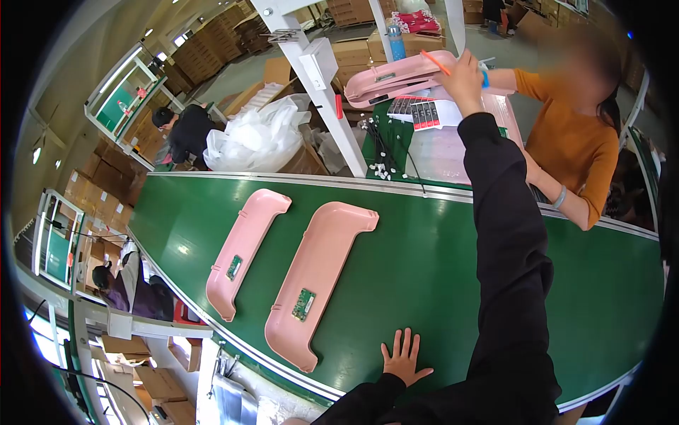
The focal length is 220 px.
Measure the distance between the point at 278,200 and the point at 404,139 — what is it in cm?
49.0

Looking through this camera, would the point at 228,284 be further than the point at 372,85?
No

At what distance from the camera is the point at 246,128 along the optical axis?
116.9 cm

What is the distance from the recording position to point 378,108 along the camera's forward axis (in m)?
0.819

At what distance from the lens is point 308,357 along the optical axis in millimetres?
485

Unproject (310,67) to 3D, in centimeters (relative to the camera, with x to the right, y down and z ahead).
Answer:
(-6.3, -25.8, 33.1)

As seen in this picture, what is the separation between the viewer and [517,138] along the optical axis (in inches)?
21.81

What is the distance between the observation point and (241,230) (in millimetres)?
747

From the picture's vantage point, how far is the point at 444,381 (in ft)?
1.183

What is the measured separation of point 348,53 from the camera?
58.89 inches

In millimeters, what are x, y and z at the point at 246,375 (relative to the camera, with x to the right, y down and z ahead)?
(-322, 537, 503)

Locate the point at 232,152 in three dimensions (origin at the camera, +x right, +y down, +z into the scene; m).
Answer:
(-0.717, -0.368, 1.216)

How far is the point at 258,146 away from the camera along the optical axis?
1.245 meters

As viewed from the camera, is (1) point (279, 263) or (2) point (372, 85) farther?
(2) point (372, 85)

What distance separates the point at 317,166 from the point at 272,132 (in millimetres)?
381

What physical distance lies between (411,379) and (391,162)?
2.096 ft

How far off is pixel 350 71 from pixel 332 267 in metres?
1.821

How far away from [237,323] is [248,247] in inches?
10.85

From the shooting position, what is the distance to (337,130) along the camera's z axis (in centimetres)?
51.7

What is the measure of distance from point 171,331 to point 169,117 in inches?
61.46
